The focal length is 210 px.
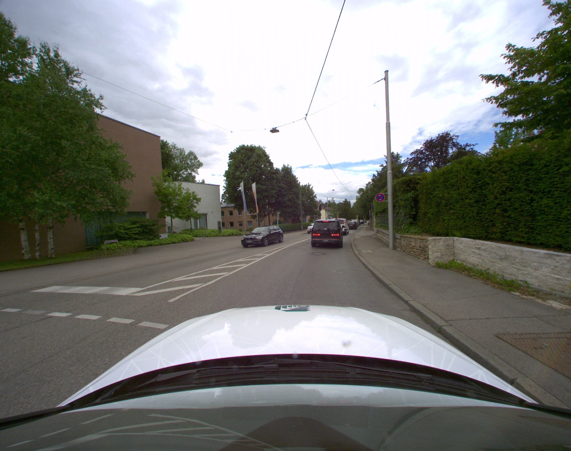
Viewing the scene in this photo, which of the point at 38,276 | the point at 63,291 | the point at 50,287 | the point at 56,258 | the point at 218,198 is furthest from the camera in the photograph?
the point at 218,198

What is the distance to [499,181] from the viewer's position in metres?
5.33

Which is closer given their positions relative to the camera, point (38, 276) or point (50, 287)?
point (50, 287)

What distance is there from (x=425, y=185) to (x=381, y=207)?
5578 mm

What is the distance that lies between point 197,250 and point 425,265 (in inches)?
491

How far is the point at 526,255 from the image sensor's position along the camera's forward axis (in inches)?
173

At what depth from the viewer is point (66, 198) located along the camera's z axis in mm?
9293

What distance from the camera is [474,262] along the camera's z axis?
5.81 meters

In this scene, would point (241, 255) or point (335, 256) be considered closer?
point (335, 256)

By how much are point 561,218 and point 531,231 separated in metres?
0.65

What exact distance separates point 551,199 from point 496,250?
1442 millimetres

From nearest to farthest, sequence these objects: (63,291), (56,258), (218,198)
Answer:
(63,291), (56,258), (218,198)

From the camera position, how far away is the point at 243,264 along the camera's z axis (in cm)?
800

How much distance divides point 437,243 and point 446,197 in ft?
5.47

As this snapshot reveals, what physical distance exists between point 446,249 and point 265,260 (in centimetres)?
636

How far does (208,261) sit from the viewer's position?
356 inches

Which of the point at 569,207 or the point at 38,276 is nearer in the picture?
the point at 569,207

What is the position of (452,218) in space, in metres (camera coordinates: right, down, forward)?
(5.32, -0.17, 6.96)

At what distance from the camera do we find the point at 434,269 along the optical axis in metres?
6.14

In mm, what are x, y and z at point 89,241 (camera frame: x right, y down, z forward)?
(-14838, 1283, 15834)

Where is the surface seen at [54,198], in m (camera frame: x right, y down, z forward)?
(-9.98, -1.09, 9.06)

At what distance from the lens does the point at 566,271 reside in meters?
3.70

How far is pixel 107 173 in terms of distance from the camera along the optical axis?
10.6 meters
